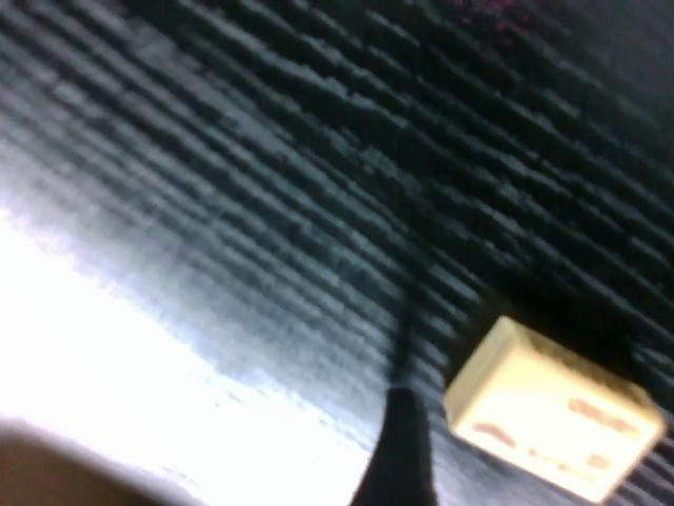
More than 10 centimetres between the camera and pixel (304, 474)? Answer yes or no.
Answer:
Yes
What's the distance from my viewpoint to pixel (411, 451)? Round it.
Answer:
About 9 centimetres
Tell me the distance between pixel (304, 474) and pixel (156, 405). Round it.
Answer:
About 3 centimetres
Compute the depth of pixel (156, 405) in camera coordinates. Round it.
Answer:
About 13 centimetres
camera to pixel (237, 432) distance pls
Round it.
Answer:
About 13 centimetres
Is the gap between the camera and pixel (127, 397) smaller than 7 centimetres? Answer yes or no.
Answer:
No
